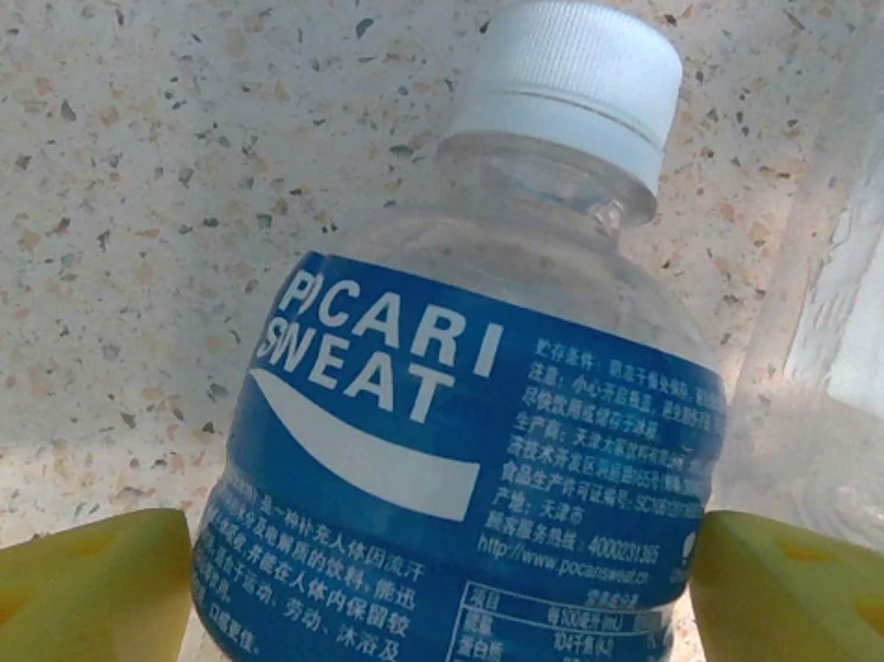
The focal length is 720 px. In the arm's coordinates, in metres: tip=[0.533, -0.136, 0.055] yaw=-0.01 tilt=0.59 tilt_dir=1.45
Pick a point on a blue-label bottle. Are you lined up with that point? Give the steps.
Blue-label bottle: pixel (469, 471)
Going straight down, the gripper lands at: (439, 549)
Offset right in the picture ≈ 0.002 m
Offset up in the picture ≈ 0.012 m
Picture right, in the arm's axes = (cos(yaw), sin(yaw)) = (cos(-0.01), sin(-0.01)) = (1.000, -0.010)
Picture up, in the arm's axes = (-sin(yaw), cos(yaw)) = (0.010, 1.000)
Move = offset right · picture right + offset up · picture up = 0.002 · (1.000, -0.010) + 0.012 · (0.010, 1.000) = (0.002, 0.012) m
Goal = tip + move = (0.533, -0.136) + (0.002, 0.012) = (0.535, -0.124) m
Distance to move = √(0.002² + 0.012²) = 0.012 m
Lined up (within 0.02 m)? 0.012 < 0.02, so yes
